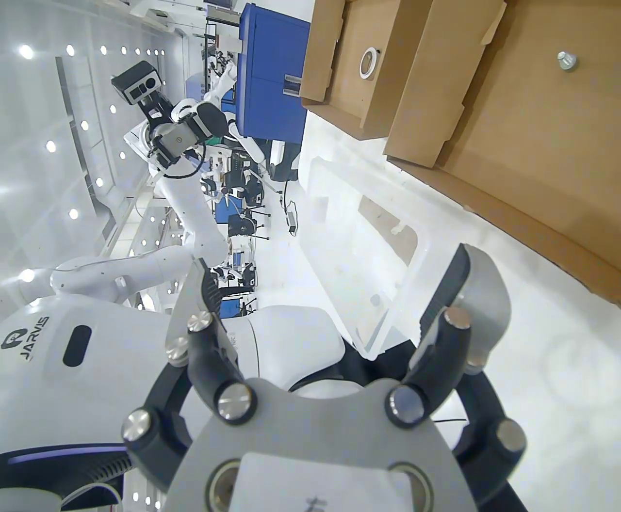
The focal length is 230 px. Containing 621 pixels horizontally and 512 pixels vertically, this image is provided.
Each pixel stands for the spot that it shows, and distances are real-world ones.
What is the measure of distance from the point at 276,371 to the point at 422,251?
1.164ft

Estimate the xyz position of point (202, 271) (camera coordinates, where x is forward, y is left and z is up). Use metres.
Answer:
(0.107, 0.053, -0.012)

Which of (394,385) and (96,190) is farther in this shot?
(96,190)

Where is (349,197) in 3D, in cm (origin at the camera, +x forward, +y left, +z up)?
(49.3, -7.2, 10.5)

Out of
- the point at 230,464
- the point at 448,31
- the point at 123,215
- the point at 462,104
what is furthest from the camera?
the point at 123,215

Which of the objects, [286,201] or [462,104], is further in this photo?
[286,201]

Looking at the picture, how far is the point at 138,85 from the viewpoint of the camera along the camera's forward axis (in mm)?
326

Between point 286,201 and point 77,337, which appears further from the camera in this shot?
point 286,201

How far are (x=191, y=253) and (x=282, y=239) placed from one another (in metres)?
2.763

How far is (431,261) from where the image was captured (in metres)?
0.315

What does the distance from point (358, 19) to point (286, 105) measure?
0.911 metres

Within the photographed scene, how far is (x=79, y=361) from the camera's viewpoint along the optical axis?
287mm

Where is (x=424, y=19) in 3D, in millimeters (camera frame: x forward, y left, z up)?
(270, -135, 285)

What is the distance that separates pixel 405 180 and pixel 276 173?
7.182ft

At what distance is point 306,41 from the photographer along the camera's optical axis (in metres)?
1.156

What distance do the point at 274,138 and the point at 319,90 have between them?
853mm

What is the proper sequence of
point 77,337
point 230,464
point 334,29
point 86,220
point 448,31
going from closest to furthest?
1. point 230,464
2. point 448,31
3. point 77,337
4. point 334,29
5. point 86,220

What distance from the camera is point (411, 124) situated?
0.264 m

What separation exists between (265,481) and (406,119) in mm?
314

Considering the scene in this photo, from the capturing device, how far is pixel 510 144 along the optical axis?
219 millimetres

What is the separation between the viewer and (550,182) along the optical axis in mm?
192

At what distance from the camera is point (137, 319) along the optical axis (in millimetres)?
396

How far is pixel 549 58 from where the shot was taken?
0.592ft
